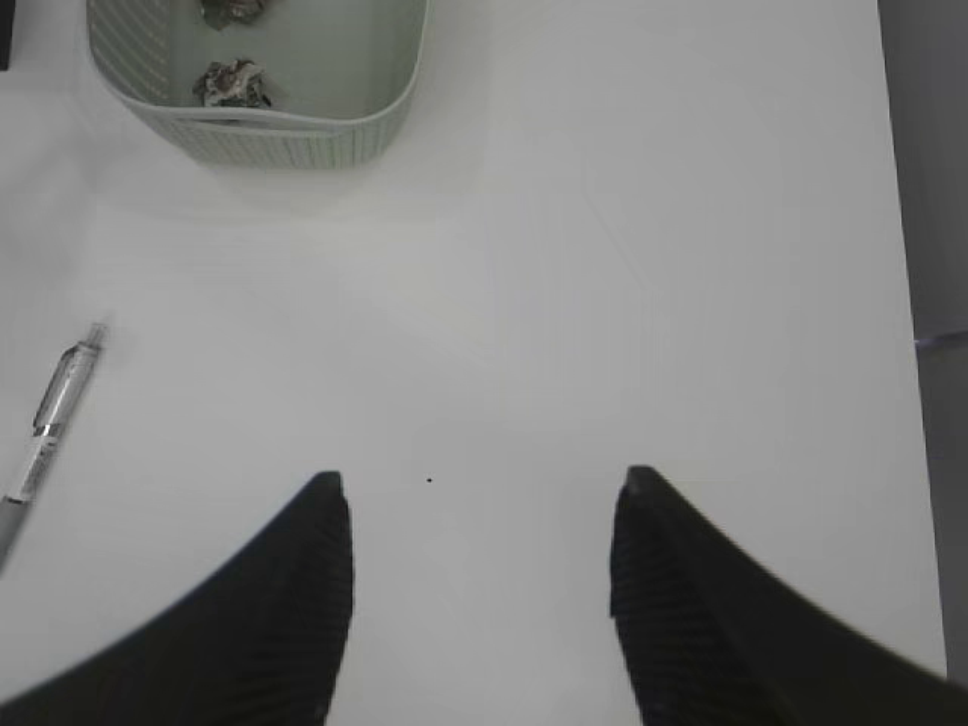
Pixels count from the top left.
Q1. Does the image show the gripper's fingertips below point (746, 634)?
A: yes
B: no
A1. B

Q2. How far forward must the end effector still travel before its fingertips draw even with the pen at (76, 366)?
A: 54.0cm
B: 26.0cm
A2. B

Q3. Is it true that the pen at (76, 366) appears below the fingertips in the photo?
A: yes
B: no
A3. B

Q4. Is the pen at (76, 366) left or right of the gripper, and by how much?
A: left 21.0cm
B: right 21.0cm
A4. A

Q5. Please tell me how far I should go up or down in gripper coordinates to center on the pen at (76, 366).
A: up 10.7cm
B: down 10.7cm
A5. B

